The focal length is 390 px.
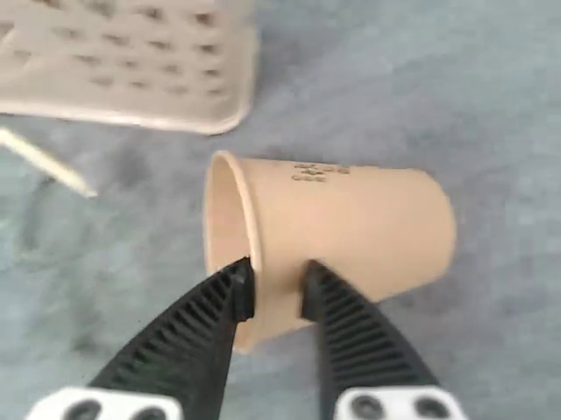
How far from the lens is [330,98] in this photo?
0.218m

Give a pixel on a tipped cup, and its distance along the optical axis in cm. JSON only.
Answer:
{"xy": [351, 227], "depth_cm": 14.4}

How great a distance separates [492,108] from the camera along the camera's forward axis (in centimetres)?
22.5

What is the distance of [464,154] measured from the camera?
216 mm

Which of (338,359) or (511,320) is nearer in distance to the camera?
(338,359)

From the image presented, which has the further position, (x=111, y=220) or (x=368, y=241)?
(x=111, y=220)

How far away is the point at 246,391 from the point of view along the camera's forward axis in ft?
0.588

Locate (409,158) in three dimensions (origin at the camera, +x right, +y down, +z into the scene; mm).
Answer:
(65, -28, 213)

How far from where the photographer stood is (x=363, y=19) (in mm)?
233

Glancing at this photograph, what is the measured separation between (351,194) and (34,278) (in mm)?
148

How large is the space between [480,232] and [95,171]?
19.8 cm

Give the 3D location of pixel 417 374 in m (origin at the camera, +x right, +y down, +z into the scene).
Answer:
(0.027, 0.035, 0.084)

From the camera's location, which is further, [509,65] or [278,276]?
[509,65]

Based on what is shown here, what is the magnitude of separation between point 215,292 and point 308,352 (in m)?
0.092

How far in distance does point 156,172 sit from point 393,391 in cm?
15.8

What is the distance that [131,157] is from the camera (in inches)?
7.85

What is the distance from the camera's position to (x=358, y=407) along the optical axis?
0.249 ft

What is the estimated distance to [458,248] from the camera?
20.4cm
